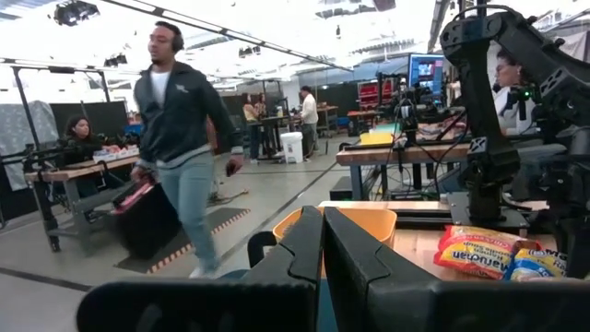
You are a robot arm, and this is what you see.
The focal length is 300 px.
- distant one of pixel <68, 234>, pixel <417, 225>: Pixel <68, 234>.
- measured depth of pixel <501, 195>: 2 ft.
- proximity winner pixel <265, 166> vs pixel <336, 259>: Pixel <336, 259>.
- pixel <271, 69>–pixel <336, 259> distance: 19 ft.
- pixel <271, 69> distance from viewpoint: 19 ft.
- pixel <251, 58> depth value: 19 ft.
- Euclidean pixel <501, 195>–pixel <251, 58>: 18 ft.
